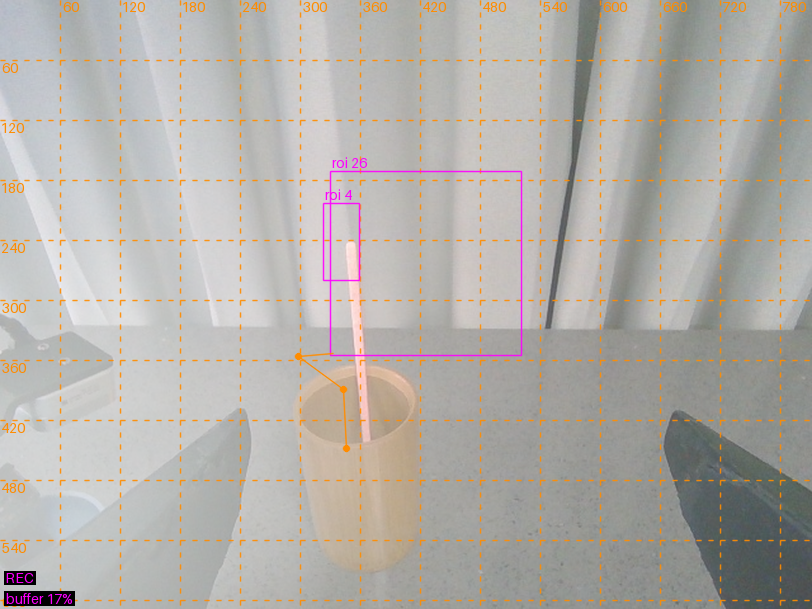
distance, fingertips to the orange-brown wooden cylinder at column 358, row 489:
232 millimetres
